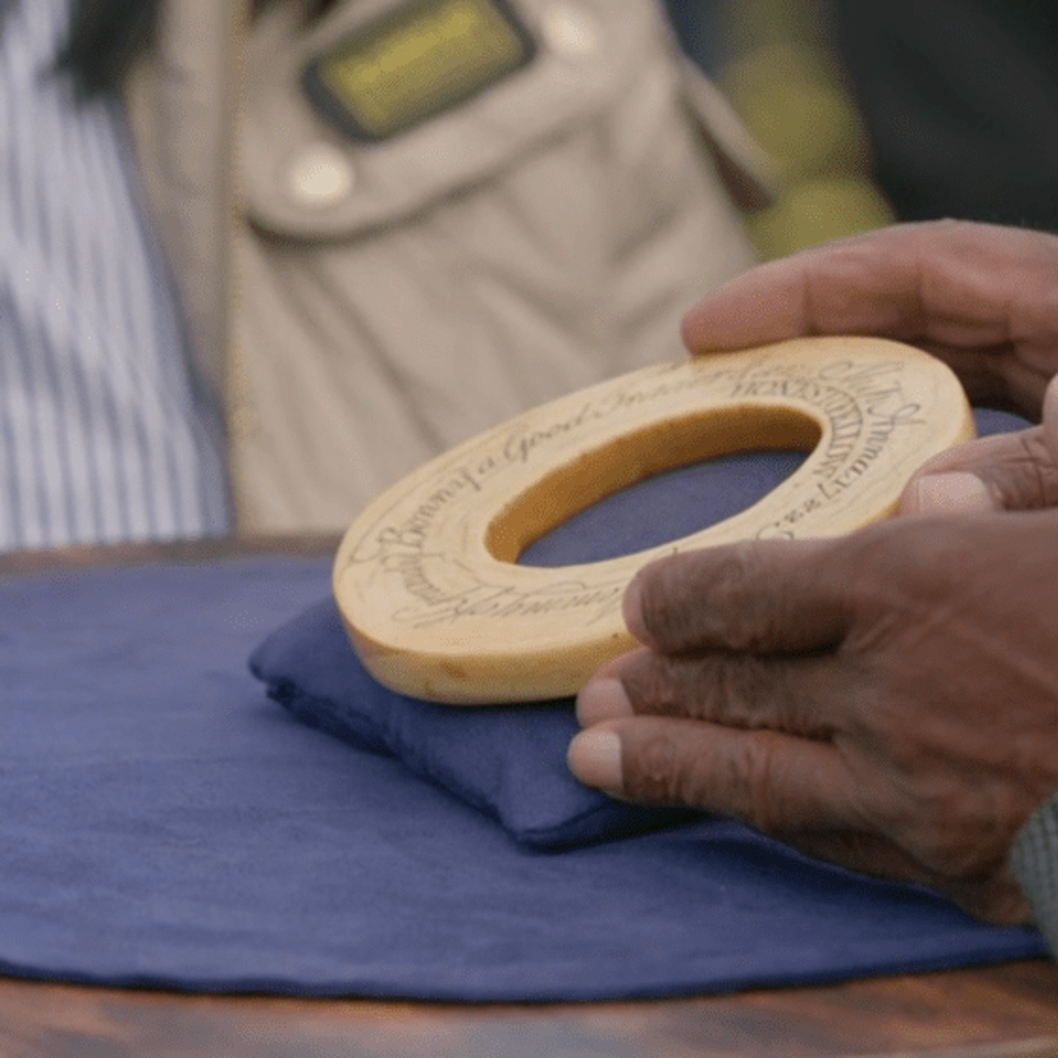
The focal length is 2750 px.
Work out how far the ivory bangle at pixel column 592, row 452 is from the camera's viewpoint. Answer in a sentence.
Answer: It's about 0.561 meters away.
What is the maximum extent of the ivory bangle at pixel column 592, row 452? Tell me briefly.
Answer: Around 0.127 meters long.
